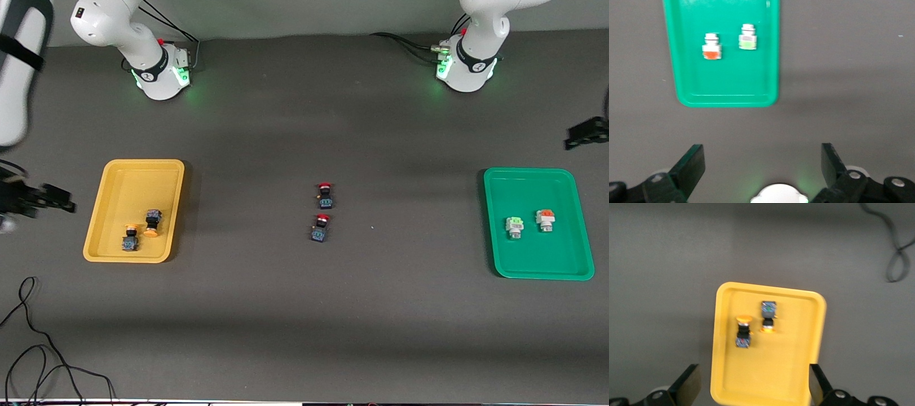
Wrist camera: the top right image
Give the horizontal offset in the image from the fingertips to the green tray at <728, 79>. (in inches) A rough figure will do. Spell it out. left by five inches
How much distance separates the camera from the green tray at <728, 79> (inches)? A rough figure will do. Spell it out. twenty-two inches
